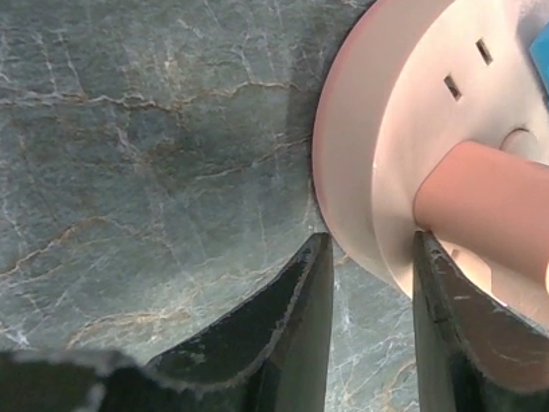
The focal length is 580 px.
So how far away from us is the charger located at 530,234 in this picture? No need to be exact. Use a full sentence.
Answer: The estimated depth of the charger located at 530,234 from the camera is 11 cm.
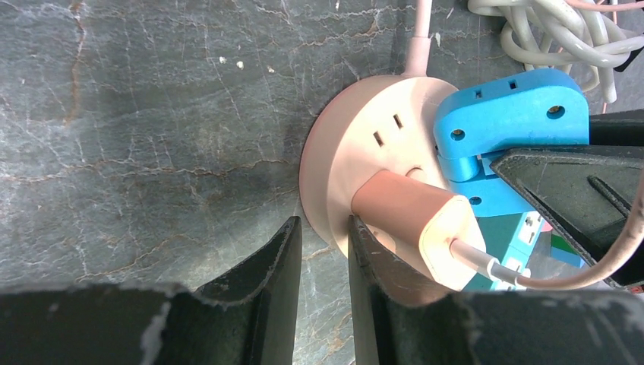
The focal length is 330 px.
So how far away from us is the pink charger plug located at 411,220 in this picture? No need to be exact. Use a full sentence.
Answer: The estimated depth of the pink charger plug located at 411,220 from the camera is 12 cm.
